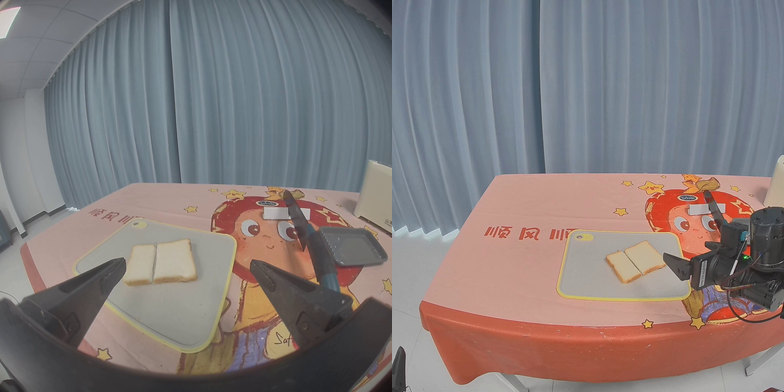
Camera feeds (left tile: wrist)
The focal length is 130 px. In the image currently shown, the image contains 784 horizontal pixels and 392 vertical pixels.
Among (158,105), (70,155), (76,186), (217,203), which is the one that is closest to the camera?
(217,203)

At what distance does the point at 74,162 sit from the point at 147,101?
162.6 centimetres

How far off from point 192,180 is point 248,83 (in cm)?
86.2

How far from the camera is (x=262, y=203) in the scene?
1.203 feet

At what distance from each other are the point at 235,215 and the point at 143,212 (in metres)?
0.253

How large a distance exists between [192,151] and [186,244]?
0.914 meters

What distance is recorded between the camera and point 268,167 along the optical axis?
898 millimetres

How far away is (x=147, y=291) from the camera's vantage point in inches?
5.76

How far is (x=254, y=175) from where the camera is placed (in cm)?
95.8

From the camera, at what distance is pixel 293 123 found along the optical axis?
72.7cm

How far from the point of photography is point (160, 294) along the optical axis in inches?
5.62

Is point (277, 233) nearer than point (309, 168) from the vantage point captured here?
Yes

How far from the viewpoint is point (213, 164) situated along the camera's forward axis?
102.6 cm

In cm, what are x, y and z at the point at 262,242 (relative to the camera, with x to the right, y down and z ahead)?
(12.4, 8.5, 22.4)

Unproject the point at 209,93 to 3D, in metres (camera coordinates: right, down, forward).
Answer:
(0.105, -0.748, 0.822)

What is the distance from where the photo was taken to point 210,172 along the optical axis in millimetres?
1043

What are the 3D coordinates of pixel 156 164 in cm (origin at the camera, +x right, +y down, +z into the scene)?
(-35.4, -28.5, 115.3)

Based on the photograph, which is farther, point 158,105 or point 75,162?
point 75,162

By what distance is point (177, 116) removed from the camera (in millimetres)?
902

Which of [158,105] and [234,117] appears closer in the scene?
[234,117]

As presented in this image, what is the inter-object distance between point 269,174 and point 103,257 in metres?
1.051

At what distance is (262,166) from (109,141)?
5.033 feet

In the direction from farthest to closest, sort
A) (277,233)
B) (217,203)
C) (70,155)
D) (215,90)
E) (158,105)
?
(70,155) > (158,105) > (215,90) > (217,203) > (277,233)
